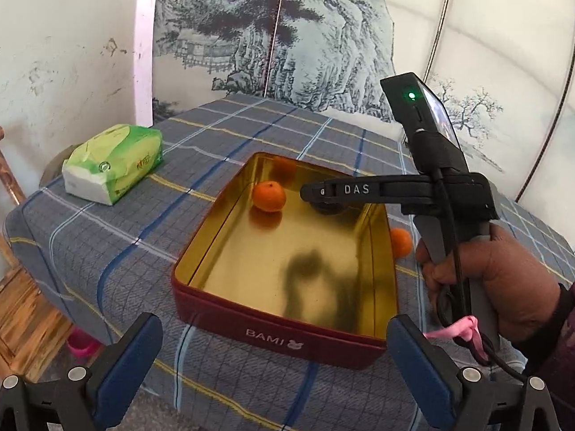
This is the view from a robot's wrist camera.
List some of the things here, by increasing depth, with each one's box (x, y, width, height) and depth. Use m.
red gold box: [172, 153, 225, 216], 0.270 m
green tissue pack: [62, 124, 101, 81], 0.287 m
orange tangerine: [251, 181, 35, 32], 0.318 m
pink plastic bucket: [67, 327, 34, 32], 0.673 m

